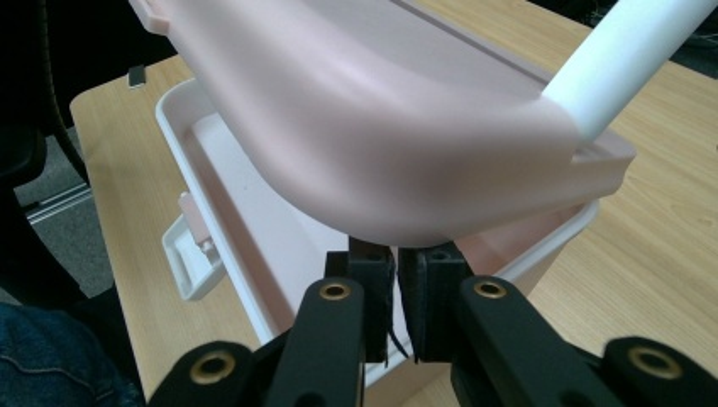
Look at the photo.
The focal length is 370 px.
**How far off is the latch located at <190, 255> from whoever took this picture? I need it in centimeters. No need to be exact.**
19

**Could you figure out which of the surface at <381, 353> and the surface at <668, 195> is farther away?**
surface at <668, 195>

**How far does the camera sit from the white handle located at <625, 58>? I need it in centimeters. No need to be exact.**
9

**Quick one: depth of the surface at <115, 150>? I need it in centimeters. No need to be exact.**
41

